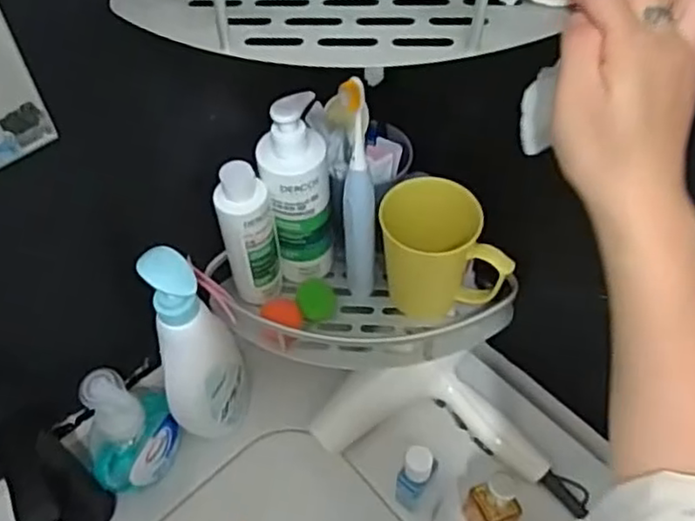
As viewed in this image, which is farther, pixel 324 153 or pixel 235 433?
pixel 235 433

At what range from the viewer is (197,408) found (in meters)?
0.601

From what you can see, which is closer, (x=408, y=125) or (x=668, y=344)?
(x=668, y=344)

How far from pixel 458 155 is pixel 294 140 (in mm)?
227

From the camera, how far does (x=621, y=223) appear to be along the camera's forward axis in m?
0.335

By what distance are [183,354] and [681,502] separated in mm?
374

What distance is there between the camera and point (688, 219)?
1.105ft

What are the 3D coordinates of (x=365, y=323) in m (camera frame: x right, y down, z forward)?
(0.016, 0.058, 0.635)

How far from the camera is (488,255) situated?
56.2cm

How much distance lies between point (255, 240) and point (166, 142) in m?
0.116

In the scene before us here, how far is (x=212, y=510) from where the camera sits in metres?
0.743

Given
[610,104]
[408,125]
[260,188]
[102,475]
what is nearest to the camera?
[610,104]

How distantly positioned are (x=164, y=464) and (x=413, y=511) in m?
0.241

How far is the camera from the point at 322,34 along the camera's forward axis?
357mm

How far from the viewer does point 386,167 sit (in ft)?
1.919

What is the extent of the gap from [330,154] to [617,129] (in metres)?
0.301

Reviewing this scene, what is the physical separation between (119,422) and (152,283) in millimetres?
167

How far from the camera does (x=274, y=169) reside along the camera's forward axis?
0.544m

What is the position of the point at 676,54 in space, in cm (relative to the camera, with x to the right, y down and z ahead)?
(15.9, -10.1, 33.0)

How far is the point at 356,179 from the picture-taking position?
0.530m

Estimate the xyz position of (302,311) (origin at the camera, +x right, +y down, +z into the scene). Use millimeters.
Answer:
(-44, 47, 626)

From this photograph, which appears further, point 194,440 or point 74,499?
point 194,440

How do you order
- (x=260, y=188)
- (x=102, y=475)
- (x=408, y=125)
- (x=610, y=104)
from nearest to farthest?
(x=610, y=104) < (x=260, y=188) < (x=102, y=475) < (x=408, y=125)
